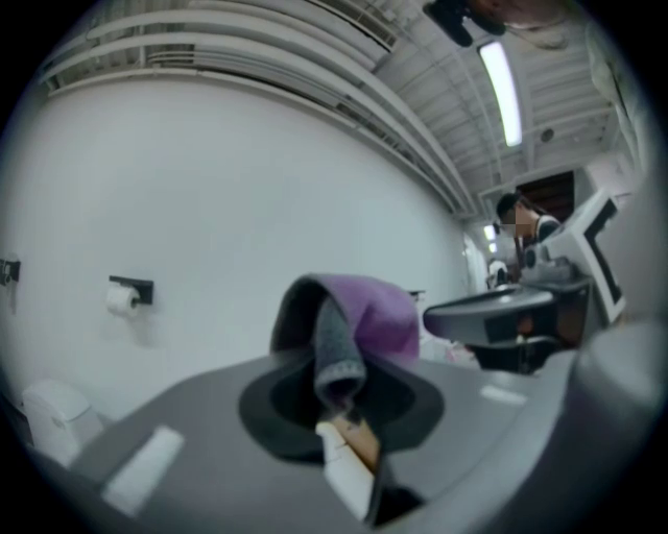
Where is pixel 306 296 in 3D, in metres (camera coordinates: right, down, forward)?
(-0.020, 0.021, 0.109)

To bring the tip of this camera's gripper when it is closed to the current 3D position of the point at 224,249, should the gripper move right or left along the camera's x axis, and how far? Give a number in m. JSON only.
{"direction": "left", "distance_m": 0.491}

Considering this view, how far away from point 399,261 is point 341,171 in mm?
861

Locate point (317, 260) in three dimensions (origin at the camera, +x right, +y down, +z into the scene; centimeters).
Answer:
(-9.6, -4.0, 85.9)

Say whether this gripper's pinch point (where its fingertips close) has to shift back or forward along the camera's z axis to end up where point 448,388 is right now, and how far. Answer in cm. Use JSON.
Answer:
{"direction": "back", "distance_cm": 6.6}

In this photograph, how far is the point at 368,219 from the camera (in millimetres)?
1144

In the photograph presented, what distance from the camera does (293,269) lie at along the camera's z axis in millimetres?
775

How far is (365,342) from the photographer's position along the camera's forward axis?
0.10m

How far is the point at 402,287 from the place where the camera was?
1.28m

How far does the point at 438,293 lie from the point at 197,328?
2.24 meters

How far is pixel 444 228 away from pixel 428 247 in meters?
0.86

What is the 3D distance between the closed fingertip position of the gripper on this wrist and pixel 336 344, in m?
0.03

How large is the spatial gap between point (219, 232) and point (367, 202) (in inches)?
40.03

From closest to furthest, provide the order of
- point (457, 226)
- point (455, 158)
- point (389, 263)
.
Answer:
1. point (389, 263)
2. point (455, 158)
3. point (457, 226)

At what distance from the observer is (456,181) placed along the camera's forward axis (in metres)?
1.78

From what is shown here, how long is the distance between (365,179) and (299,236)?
2.672 feet

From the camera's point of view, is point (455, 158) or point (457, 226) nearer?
point (455, 158)

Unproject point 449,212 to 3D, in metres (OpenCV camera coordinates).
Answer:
(2.187, -1.064, 2.542)

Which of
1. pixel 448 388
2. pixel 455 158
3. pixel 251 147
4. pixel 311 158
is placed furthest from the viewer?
pixel 455 158

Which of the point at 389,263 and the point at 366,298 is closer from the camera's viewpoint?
the point at 366,298

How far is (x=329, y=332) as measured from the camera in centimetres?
8.8

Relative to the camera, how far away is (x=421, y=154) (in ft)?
4.47

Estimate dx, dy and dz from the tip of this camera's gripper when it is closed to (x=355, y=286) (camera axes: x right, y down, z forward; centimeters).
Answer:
(0.6, -4.1, -0.5)

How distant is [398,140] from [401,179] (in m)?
0.44

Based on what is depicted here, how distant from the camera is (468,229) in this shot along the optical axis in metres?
3.19

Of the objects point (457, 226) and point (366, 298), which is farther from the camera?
point (457, 226)

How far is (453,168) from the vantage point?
148.2 cm
